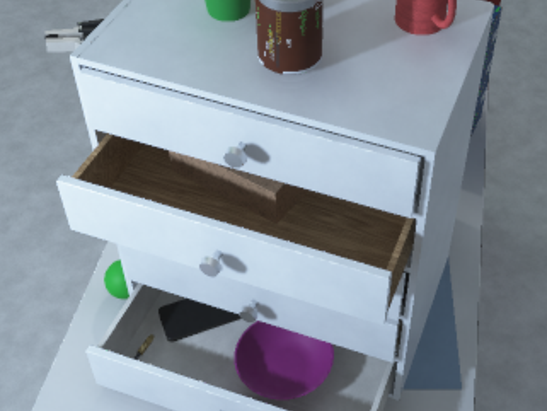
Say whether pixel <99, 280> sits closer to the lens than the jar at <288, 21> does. no
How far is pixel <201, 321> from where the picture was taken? 139.8 cm
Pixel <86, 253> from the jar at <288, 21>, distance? 150.7 cm
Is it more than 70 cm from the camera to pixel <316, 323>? yes
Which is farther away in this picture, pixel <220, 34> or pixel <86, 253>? pixel <86, 253>
